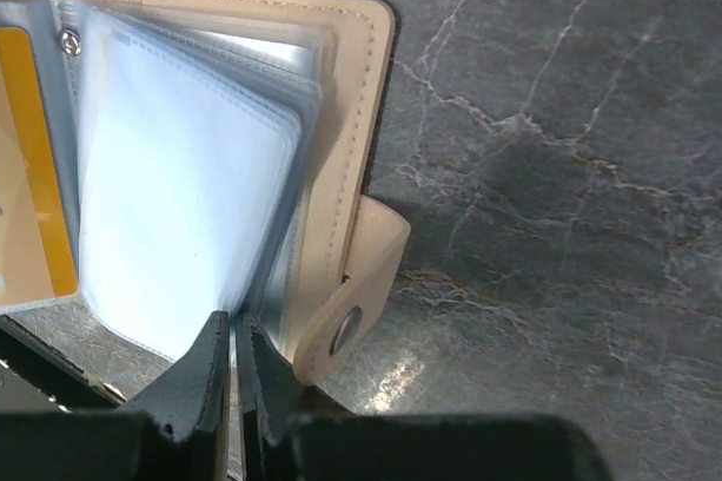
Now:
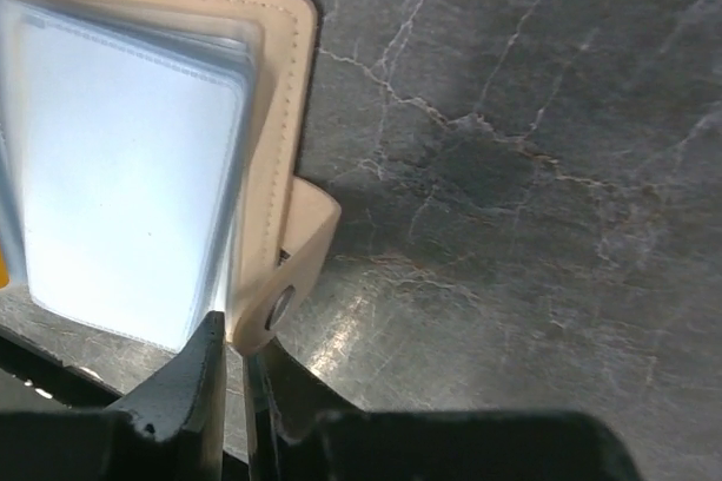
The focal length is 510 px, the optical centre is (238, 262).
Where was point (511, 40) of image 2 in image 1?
[563, 33]
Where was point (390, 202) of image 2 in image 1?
[428, 211]
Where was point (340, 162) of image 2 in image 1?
[377, 167]
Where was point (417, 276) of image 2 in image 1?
[456, 295]
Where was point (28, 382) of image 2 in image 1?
[52, 398]
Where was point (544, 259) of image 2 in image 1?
[601, 280]
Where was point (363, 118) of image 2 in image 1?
[402, 119]
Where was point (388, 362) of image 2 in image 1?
[422, 394]
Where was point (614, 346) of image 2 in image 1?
[687, 387]
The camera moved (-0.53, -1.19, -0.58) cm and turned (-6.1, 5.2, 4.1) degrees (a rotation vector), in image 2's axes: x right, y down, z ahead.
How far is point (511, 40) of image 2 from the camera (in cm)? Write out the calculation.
In image 1: (563, 33)
Lens distortion: small
With the camera's turn undone = (563, 33) rotated by (6.1, -5.2, -4.1) degrees = (499, -43)
Disparity in y = -43 - 40 = -83 px
Pixels from centre = -43 - 262 = -305 px
Depth = (focal length * move down - pixels from centre * move ahead) / disparity = (510 * (-1.19) - (-305) * (-0.58)) / (-83) = (-606.9 - 176.9) / (-83) = -783.8 / (-83) = 9.4 cm
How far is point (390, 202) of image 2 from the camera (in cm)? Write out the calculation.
In image 1: (428, 211)
Lens distortion: small
With the camera's turn undone = (428, 211) rotated by (6.1, -5.2, -4.1) degrees = (374, 146)
Disparity in y = 146 - 202 = -56 px
Pixels from centre = 146 - 262 = -116 px
Depth = (focal length * move down - pixels from centre * move ahead) / disparity = (510 * (-1.19) - (-116) * (-0.58)) / (-56) = (-606.9 - 67.28) / (-56) = -674.18 / (-56) = 12.0 cm
